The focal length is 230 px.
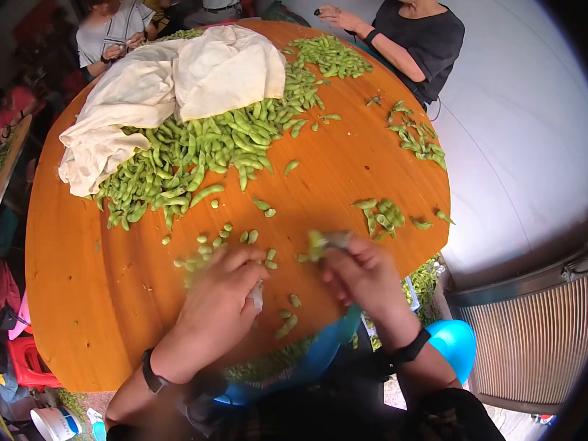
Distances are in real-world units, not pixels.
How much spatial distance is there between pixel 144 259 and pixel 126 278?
0.05 meters

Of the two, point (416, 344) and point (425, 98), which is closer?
point (416, 344)

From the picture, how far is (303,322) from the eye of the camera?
0.28m

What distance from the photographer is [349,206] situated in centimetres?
34.9

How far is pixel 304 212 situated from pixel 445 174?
32.0cm

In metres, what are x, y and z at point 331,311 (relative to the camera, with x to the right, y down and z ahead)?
(0.053, 0.124, 0.292)

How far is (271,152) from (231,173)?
79mm

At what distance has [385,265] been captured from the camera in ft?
0.76

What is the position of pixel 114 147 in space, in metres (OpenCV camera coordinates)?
(-0.290, -0.122, 0.270)

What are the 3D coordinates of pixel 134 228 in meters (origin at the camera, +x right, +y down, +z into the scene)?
(-0.267, 0.014, 0.312)

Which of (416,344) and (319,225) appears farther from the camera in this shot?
(319,225)

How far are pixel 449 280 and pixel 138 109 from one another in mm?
1591

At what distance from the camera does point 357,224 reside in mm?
339

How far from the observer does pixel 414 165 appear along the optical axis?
0.39 metres

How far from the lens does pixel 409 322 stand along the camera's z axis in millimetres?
221

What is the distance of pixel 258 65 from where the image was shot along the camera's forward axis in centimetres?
30.6

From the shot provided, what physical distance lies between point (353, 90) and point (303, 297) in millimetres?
462

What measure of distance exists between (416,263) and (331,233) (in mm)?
172

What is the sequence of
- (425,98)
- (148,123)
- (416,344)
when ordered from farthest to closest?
(425,98)
(148,123)
(416,344)

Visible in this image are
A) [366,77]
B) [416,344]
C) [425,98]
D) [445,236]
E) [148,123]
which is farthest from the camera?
[425,98]

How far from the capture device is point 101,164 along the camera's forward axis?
28.0cm

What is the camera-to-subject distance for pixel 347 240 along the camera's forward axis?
0.865ft

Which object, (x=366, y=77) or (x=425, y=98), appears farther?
(x=425, y=98)
